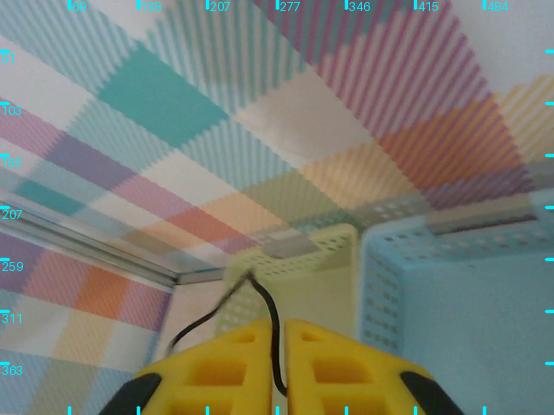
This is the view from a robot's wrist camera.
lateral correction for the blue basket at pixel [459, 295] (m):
right 0.181
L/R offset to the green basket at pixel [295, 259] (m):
right 0.027
